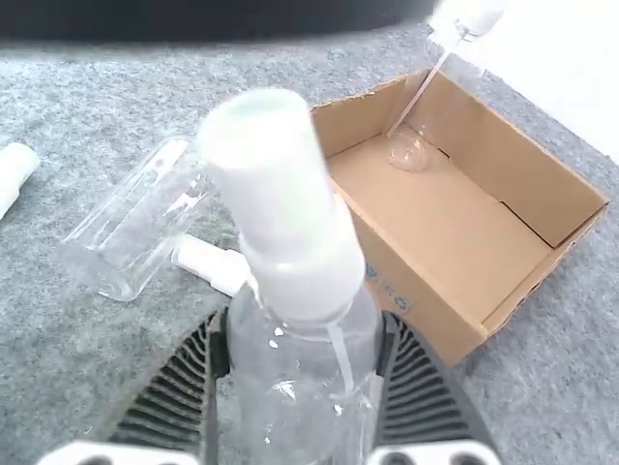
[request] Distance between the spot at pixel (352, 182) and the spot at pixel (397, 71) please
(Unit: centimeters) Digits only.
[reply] 16.3
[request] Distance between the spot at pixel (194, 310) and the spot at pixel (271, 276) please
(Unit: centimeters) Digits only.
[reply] 15.3
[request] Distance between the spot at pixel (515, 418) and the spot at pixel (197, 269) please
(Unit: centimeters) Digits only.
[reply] 19.0
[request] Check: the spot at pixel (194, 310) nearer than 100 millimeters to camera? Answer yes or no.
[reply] No
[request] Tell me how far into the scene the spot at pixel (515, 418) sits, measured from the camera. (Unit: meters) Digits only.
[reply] 0.238
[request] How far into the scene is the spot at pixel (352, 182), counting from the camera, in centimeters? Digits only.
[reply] 31.0
